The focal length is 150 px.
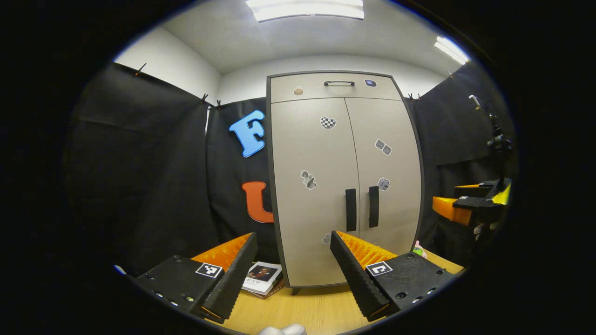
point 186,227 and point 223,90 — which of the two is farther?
point 223,90

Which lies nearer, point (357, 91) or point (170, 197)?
point (357, 91)

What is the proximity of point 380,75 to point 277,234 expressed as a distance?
0.817m

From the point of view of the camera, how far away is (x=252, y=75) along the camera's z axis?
139.5 cm

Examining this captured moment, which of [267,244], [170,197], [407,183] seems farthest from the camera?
[267,244]

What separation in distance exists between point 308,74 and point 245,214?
0.949 meters

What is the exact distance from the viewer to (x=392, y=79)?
0.439 m

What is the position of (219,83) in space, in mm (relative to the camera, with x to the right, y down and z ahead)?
(-1009, -1281, 1452)

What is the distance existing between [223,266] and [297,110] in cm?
48.1

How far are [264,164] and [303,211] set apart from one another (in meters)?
0.572

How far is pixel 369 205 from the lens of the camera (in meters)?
0.419

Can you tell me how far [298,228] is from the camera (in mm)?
429

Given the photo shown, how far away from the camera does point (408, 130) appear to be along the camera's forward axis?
423mm

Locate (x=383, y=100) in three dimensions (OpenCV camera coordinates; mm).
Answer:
(330, -294, 433)

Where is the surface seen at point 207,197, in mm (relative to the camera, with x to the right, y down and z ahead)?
(-622, 220, 904)

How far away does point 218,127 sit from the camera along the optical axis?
37.42 inches

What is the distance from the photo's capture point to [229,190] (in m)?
0.909

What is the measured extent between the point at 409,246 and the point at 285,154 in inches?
24.96

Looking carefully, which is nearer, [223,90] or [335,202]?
[335,202]

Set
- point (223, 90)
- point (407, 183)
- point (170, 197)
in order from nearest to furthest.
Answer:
point (407, 183)
point (170, 197)
point (223, 90)

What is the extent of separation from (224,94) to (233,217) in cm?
154.1

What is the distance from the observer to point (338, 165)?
43.1cm

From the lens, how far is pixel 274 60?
1381mm
